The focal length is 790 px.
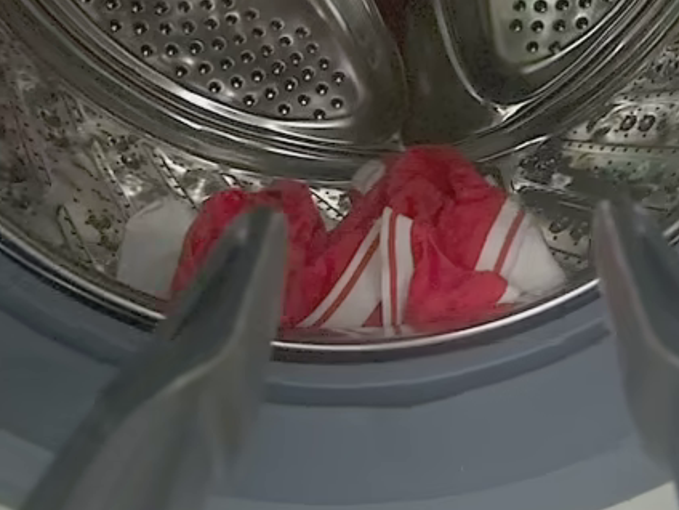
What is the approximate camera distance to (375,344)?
0.351 meters

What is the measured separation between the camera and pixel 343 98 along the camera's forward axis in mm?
616

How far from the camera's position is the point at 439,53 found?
1.924 feet

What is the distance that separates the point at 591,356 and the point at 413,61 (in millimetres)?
352

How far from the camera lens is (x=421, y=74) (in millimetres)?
597

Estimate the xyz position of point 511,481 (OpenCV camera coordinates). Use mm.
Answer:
(57, 76, 265)

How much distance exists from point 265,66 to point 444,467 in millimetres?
400

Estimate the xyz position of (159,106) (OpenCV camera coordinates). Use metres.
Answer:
(-0.136, -0.113, 0.621)

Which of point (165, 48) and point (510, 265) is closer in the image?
point (510, 265)

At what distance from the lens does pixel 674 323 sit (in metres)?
0.081

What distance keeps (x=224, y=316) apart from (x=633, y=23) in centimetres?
54.4

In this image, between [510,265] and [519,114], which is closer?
[510,265]

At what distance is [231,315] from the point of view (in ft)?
0.320

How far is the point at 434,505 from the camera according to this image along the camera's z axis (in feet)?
0.897

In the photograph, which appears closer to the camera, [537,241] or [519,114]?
[537,241]

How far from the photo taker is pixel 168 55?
0.608 m

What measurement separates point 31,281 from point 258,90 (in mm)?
340

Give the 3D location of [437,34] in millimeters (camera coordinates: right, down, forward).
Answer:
(72, -164, 576)

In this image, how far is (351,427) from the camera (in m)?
0.311

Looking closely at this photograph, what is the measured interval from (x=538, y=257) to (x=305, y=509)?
17.1 centimetres
